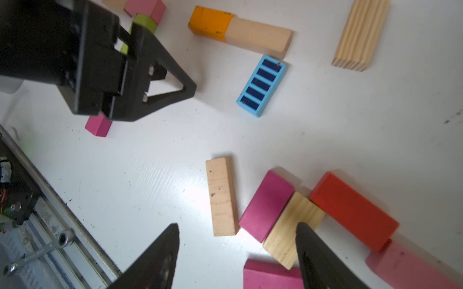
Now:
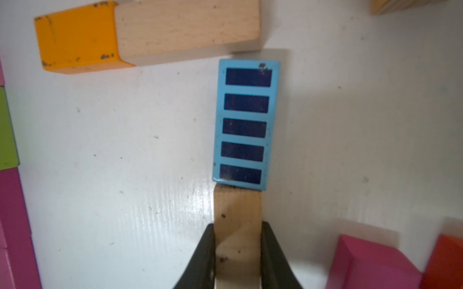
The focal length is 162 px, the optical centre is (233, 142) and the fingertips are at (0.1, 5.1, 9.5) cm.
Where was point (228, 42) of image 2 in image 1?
[270, 48]
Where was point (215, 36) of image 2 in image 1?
[266, 44]
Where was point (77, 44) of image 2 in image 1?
[208, 23]
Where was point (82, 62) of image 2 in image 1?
[206, 30]
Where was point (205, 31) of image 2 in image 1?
[263, 41]
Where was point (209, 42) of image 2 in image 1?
[262, 45]
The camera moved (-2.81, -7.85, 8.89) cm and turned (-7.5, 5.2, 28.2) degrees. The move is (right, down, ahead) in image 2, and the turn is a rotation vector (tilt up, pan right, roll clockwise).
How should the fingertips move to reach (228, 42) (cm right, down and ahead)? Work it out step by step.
Match in image 1: (270, 48)
Lens distortion: small, but non-square pixels can throw off triangulation
Depth ≈ 7.8 cm
Right of the camera ≈ -0.3 cm
Down from the camera ≈ -4.5 cm
Offset = (right, down, depth) - fingertips = (-0.3, -4.5, 7.8) - (0.1, 5.1, 9.5) = (-0.4, -9.6, -1.7) cm
Between the fingers? no
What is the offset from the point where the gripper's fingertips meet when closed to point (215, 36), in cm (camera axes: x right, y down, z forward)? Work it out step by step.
Match in image 1: (266, 44)
Lens distortion: small, but non-square pixels can throw off triangulation
Depth ≈ 8.0 cm
Right of the camera ≈ -0.9 cm
Down from the camera ≈ -4.8 cm
Offset = (right, down, depth) - fingertips = (-0.9, -4.8, 8.0) - (0.1, 5.1, 9.5) = (-1.0, -9.9, -1.5) cm
Between the fingers? no
